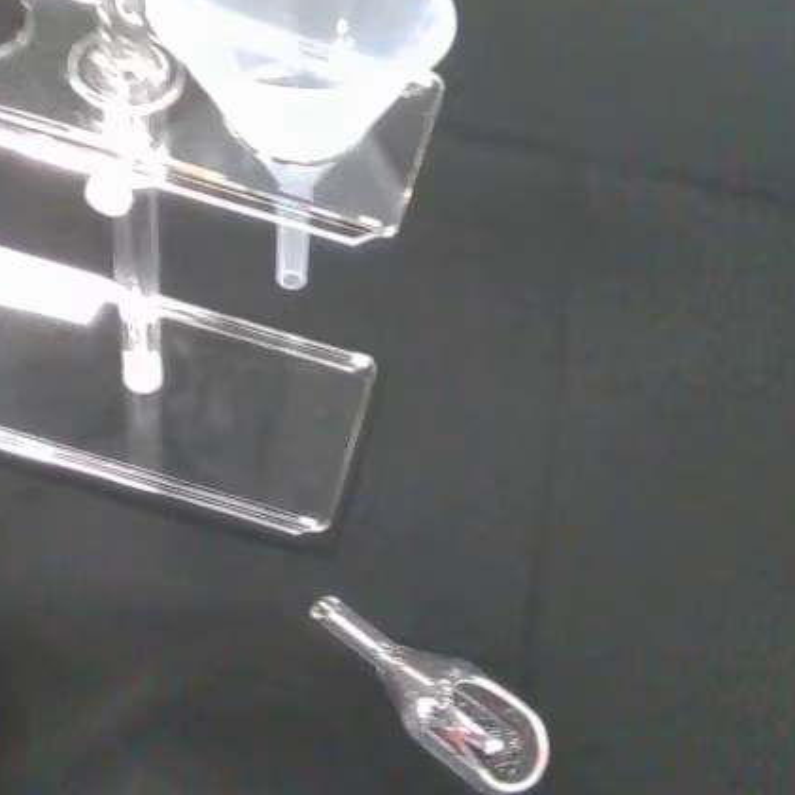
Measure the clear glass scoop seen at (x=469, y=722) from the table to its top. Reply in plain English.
The clear glass scoop seen at (x=469, y=722) rises 0.023 m from the table.

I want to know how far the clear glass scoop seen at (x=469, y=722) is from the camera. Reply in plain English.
The picture puts the clear glass scoop seen at (x=469, y=722) at a depth of 0.450 m.

